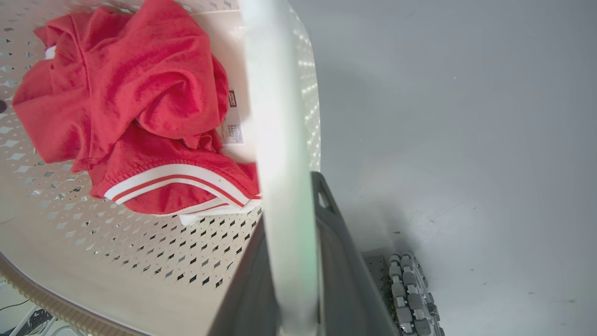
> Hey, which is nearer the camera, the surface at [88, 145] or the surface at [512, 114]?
The surface at [88, 145]
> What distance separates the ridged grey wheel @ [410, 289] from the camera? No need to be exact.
39 centimeters
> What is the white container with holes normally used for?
Holding laundry
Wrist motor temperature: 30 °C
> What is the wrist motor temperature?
The wrist motor temperature is 30 °C.
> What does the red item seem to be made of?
Fabric
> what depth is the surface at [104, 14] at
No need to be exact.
20 centimeters
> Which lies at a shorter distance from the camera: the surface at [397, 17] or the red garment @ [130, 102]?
The red garment @ [130, 102]
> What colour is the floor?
Grey
